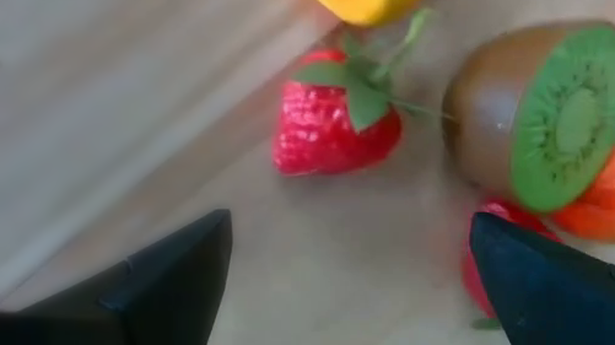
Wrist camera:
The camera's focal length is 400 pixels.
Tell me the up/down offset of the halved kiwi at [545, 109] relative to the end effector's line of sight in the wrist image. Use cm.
up by 3.6 cm

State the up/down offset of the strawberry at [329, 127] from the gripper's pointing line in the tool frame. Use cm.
up by 3.1 cm

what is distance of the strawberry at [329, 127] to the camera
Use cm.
9.1 cm

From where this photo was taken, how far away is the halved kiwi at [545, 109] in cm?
8.9 cm

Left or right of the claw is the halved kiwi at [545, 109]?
right

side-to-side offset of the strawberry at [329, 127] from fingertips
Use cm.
left by 0.6 cm

